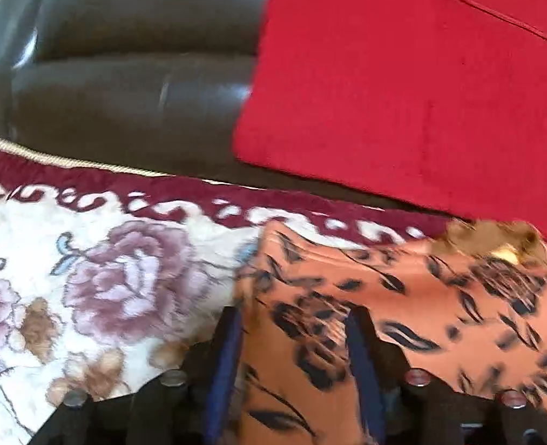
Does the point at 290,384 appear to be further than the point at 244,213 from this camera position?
No

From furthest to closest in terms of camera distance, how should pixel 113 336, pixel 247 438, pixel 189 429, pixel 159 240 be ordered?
pixel 159 240 > pixel 113 336 > pixel 247 438 > pixel 189 429

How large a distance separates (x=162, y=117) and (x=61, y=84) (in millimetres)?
214

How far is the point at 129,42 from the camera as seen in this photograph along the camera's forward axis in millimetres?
405

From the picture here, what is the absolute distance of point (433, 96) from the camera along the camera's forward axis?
0.37m

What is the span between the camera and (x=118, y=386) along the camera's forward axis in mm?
195

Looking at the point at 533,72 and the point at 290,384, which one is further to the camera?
the point at 533,72

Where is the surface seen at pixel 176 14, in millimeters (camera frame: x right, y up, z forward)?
(-141, 292, 389)

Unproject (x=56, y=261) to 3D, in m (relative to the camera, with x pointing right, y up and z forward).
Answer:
(-0.214, -0.037, 0.276)

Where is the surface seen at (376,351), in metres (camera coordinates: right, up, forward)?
(0.030, -0.038, 0.089)

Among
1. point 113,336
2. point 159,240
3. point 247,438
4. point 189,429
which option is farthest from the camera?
point 159,240

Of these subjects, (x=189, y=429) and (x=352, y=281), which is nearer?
(x=189, y=429)

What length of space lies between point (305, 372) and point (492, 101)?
1.385 feet

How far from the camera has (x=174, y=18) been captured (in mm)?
390

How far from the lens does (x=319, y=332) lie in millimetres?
194

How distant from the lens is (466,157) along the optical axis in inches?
15.06

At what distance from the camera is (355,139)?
38.5 cm

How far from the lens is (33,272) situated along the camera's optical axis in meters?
0.26

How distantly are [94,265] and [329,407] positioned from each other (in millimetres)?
237

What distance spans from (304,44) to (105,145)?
0.29 m

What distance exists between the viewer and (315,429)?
0.501ft

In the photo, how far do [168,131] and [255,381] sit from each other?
0.33 metres

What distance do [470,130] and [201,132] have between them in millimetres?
350
